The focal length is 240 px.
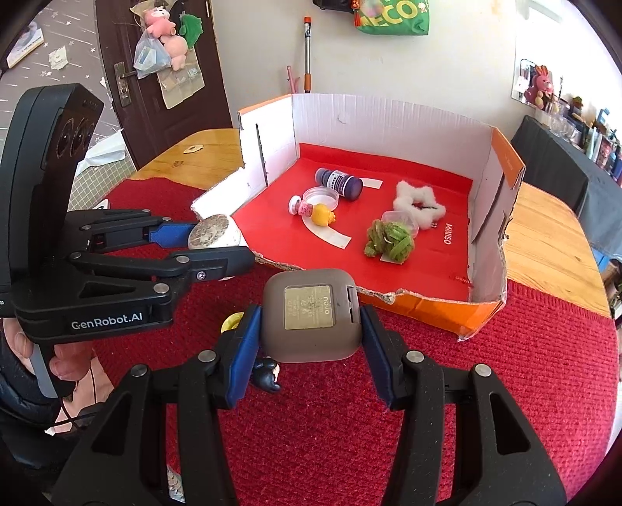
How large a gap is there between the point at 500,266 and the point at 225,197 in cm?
27.5

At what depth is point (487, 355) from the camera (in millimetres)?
138

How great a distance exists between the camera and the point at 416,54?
2.557 feet

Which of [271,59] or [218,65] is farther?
[218,65]

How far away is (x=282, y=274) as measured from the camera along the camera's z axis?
12.5 centimetres

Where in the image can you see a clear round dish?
(320, 194)

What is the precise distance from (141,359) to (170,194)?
0.274 m

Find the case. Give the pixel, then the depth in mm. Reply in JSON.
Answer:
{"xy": [311, 315], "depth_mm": 108}

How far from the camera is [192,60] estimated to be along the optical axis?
3.255 ft

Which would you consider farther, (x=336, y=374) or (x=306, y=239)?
(x=306, y=239)

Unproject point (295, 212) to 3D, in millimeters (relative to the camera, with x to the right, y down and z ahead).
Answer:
(-16, -39, 259)

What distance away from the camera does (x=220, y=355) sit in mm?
77

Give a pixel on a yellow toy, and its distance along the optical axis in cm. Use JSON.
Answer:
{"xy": [322, 214], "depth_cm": 23.7}

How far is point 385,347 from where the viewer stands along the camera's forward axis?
0.081 meters

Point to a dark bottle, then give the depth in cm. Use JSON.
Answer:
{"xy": [337, 181], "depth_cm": 26.9}

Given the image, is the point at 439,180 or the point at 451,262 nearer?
the point at 451,262

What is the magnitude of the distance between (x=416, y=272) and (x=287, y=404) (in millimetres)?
149

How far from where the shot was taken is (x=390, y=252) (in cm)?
19.5

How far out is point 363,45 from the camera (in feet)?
2.818

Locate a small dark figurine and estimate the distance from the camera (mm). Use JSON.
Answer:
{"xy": [265, 375], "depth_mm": 136}

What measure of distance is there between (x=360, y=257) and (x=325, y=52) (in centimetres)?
128.8

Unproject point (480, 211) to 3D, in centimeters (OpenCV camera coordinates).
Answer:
(19.3, -4.2, 21.9)

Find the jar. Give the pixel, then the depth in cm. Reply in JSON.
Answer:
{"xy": [213, 232], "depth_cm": 13.9}
